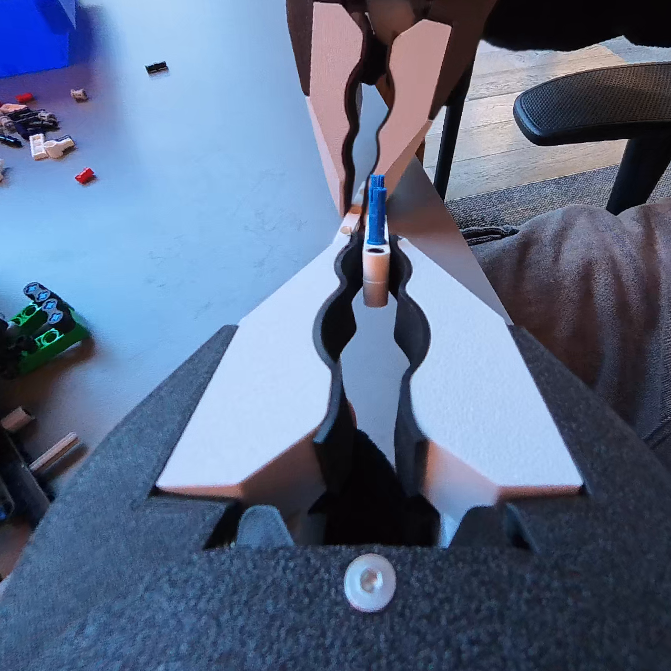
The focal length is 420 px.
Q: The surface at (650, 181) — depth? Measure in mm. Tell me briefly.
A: 426 mm from the camera.
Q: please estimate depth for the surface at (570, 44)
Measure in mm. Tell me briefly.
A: Depth: 264 mm.
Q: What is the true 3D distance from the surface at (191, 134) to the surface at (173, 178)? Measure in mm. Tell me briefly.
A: Somewhere around 46 mm.
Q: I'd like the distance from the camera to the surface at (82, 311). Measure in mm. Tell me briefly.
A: About 220 mm from the camera.
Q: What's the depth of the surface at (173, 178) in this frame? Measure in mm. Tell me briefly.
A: That's 265 mm.
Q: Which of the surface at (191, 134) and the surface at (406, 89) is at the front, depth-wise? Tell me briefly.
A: The closer one is the surface at (406, 89).
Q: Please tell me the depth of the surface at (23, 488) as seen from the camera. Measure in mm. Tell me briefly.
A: It's roughly 173 mm from the lens.
